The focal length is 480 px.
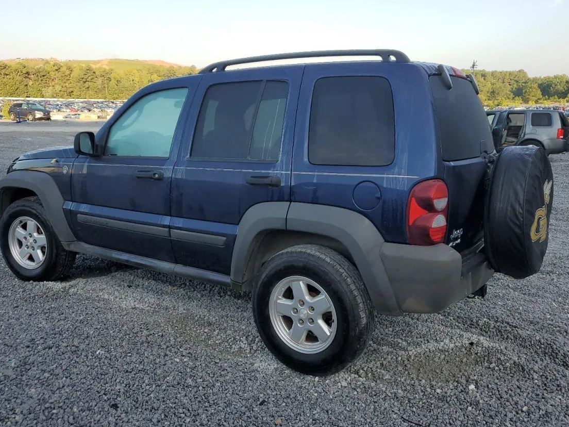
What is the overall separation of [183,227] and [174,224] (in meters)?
0.09

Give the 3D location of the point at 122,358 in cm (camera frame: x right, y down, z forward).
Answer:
(-106, 94, 310)

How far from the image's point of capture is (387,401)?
2689 mm

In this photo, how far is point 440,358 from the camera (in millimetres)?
3148

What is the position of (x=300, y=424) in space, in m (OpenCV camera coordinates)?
(0.08, 1.09, 2.49)

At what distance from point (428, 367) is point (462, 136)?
1.46 metres

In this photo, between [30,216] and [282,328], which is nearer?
[282,328]

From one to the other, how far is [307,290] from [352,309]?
339mm

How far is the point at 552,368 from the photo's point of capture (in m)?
3.01

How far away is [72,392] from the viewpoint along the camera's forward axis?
2712 mm

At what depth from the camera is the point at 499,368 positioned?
3.02 meters

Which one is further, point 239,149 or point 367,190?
point 239,149

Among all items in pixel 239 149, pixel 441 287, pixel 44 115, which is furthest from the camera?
pixel 44 115

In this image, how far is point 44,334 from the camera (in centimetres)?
339

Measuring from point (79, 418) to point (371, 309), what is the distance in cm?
169

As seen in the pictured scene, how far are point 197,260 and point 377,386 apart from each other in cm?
149

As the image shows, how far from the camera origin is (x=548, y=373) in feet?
9.73

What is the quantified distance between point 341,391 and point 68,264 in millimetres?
2858

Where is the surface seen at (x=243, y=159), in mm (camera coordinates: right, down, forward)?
(-275, -362, 3190)

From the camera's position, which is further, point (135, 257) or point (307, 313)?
point (135, 257)

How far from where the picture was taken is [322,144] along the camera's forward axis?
9.55 ft

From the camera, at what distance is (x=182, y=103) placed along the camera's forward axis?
11.8ft

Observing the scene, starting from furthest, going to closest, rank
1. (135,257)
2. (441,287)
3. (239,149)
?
(135,257) > (239,149) > (441,287)
